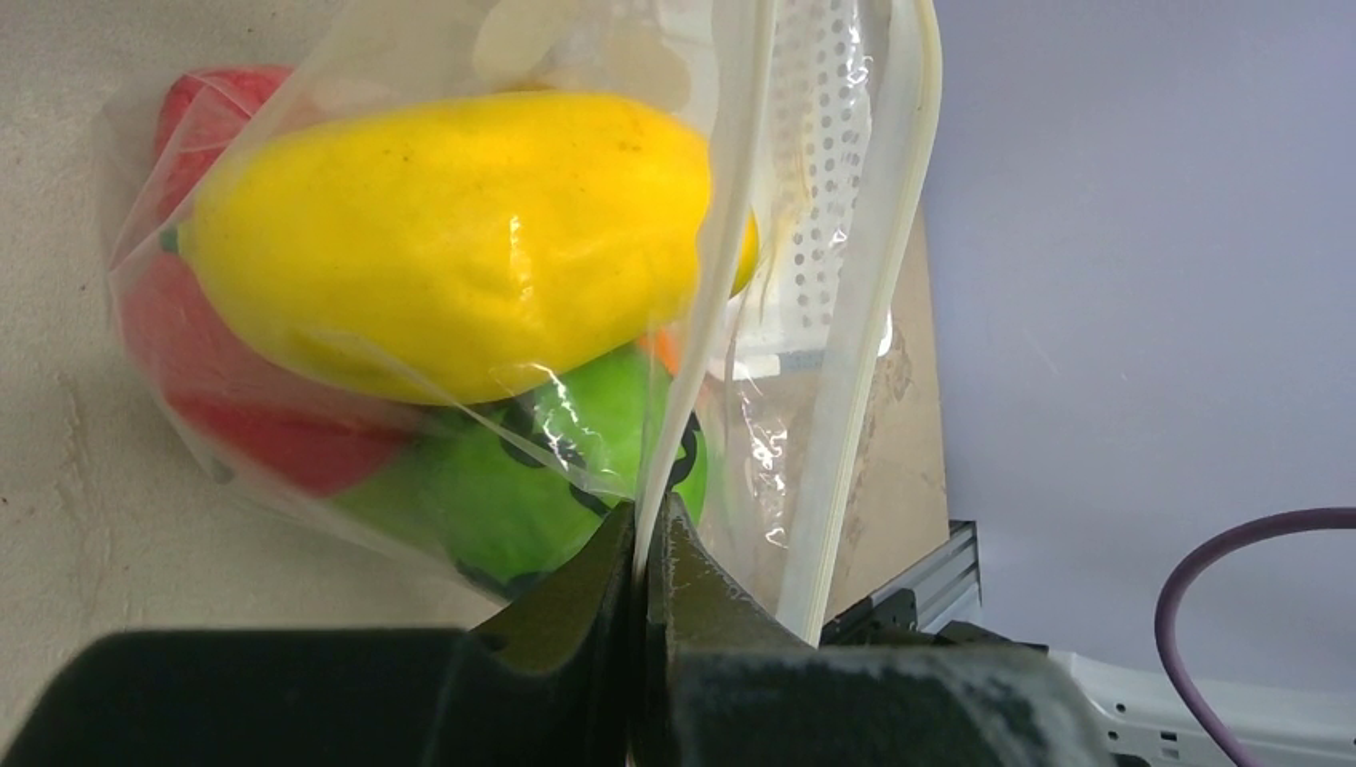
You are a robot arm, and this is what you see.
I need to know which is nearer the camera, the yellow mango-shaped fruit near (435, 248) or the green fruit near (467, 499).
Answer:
yellow mango-shaped fruit
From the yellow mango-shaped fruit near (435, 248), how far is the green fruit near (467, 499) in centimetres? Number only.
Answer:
6.9
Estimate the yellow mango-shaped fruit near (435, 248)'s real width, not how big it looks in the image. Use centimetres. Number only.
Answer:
6.4
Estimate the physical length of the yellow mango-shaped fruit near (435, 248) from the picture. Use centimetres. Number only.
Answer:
11.1
